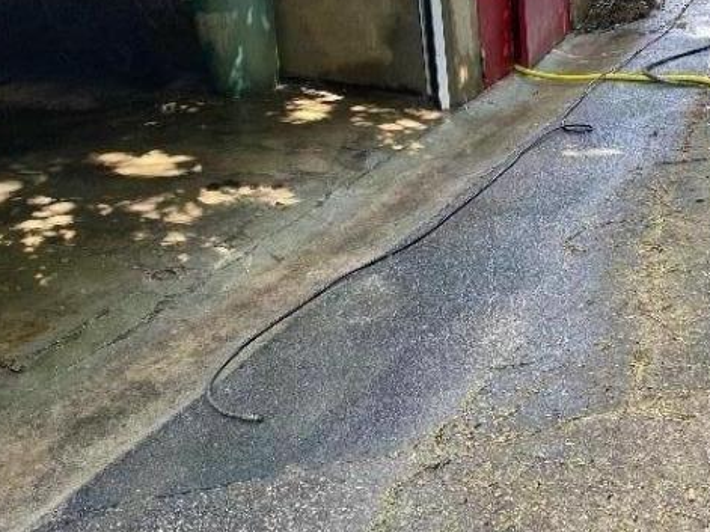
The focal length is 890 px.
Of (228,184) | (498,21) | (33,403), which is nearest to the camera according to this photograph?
(33,403)

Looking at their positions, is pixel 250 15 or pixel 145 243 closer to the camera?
pixel 145 243

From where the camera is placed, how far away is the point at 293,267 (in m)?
4.87

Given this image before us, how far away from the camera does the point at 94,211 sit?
5.73 meters

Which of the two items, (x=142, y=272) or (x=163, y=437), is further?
(x=142, y=272)

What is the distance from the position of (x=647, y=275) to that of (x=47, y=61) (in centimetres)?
713

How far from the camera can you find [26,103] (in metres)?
8.22

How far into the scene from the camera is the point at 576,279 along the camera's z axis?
4.32 metres

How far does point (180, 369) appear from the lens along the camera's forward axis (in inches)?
161

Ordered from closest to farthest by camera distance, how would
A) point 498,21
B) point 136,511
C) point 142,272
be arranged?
point 136,511, point 142,272, point 498,21

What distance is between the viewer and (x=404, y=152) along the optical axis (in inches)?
245

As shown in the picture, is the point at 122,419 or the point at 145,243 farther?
the point at 145,243

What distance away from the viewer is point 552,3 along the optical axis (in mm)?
8091

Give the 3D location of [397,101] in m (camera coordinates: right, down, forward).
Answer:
(0.34, -1.32, 7.09)

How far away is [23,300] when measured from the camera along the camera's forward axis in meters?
4.76

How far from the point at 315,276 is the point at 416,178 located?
1.40m

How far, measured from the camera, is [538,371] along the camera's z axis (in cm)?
366

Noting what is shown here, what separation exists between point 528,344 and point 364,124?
329 centimetres

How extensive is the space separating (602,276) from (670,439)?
4.24ft

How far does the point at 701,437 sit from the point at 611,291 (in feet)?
3.72

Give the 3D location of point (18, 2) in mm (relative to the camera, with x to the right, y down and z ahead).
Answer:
(-3390, -2665, 9064)

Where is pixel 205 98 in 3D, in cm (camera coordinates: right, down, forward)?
(-129, -145, 771)

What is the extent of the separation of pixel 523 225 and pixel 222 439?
7.36 feet
